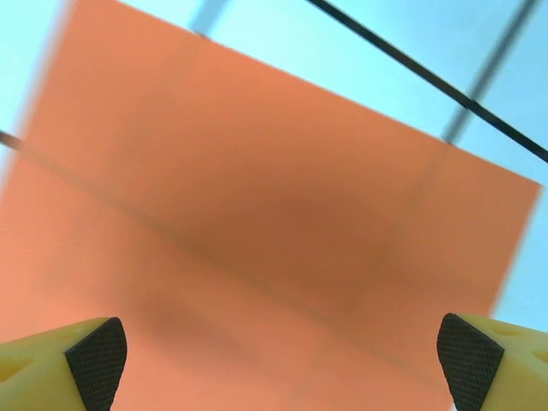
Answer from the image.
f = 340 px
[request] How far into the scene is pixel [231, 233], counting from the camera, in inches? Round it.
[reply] 5 in
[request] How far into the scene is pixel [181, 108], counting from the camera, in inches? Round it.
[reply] 5 in
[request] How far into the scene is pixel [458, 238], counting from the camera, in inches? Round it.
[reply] 5 in
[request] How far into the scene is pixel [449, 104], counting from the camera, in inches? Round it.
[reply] 5 in
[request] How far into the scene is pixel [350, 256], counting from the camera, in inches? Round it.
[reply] 5 in
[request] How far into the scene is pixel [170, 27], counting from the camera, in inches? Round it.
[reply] 5 in
